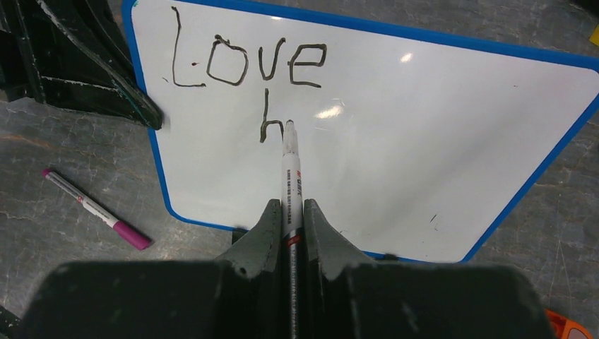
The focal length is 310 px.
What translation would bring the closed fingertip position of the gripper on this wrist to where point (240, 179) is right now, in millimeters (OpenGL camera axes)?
(-48, 10, -112)

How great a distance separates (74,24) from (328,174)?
20.0 cm

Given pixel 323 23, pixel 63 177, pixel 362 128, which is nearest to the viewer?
pixel 323 23

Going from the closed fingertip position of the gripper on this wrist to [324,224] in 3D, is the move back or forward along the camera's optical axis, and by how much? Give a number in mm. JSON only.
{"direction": "back", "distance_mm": 41}

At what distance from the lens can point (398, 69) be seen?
7.32 inches

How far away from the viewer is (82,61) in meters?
0.206

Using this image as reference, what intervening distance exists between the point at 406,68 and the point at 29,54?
0.239 m

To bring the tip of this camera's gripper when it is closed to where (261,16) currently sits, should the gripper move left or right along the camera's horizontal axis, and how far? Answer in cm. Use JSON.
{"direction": "left", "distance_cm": 2.1}

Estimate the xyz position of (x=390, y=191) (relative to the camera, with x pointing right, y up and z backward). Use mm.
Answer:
(75, -16, -249)

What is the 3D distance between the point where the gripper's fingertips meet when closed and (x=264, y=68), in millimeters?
98

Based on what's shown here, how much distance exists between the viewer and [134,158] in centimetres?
33.7

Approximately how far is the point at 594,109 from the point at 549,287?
0.786 ft

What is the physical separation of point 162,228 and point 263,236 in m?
0.277

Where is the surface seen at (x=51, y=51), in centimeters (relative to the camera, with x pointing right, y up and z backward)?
(-16.4, 8.0, -20.1)

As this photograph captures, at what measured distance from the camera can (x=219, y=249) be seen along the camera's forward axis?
33.0 centimetres

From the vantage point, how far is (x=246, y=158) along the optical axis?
246 mm

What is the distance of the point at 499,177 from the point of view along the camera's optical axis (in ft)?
0.745

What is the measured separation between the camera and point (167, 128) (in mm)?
238

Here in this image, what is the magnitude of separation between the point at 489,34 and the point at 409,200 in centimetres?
24.7

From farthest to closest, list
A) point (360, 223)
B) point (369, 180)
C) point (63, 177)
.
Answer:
1. point (63, 177)
2. point (360, 223)
3. point (369, 180)

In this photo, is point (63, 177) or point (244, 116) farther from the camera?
point (63, 177)

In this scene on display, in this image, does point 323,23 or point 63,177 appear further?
point 63,177

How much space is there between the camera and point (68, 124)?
0.340m

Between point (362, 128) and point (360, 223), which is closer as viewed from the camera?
point (362, 128)

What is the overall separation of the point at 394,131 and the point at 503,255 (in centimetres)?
23.3

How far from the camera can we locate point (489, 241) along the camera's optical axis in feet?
1.095

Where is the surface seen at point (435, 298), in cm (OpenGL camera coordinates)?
(1.4, -1.3, -3.1)
